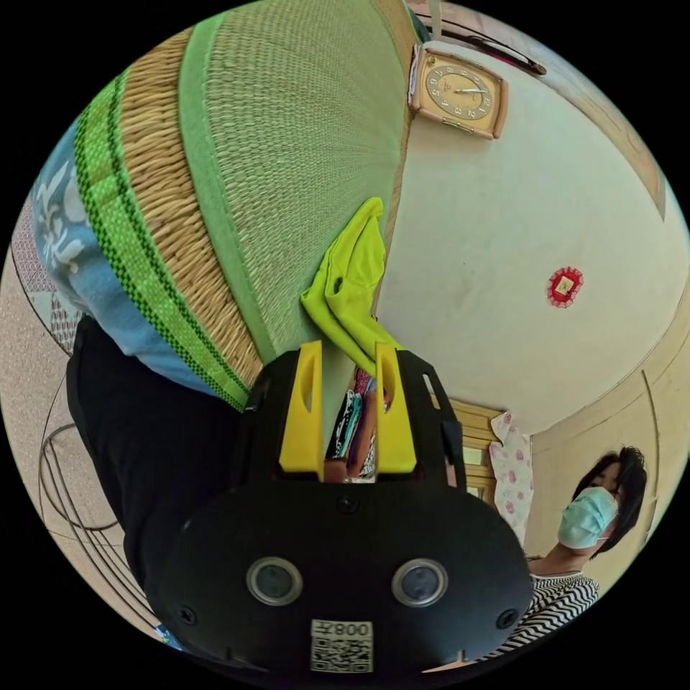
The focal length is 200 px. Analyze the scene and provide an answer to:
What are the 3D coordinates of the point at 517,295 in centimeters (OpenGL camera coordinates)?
(113.2, 37.1, -104.2)

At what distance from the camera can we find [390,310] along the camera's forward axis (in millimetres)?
1534

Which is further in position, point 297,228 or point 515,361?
point 515,361

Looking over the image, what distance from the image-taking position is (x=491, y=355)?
1.514 meters

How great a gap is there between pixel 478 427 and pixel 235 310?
2.657m

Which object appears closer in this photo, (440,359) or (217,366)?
(217,366)

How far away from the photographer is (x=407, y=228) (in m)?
1.015

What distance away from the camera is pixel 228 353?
0.115 meters

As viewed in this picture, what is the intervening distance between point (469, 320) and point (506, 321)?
0.957 ft

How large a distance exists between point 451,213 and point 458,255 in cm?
26.2

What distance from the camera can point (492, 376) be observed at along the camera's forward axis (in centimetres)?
171.7

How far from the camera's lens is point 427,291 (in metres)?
1.296

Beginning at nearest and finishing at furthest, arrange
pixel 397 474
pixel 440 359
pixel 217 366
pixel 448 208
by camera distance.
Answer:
pixel 397 474, pixel 217 366, pixel 448 208, pixel 440 359

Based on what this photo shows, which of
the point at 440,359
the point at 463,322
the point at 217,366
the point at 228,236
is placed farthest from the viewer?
the point at 440,359

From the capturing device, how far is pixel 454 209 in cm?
83.1

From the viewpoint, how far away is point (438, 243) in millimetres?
1014

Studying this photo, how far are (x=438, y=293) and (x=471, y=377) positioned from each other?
3.515ft

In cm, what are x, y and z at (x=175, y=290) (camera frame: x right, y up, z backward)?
(-7.4, 2.6, -6.6)

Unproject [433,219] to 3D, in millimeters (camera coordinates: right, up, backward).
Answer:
(472, 722, -917)

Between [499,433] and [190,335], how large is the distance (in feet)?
9.305

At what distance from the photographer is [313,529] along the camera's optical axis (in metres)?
0.041

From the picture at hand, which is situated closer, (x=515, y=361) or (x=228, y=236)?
(x=228, y=236)

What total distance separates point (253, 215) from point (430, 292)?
1.387 m
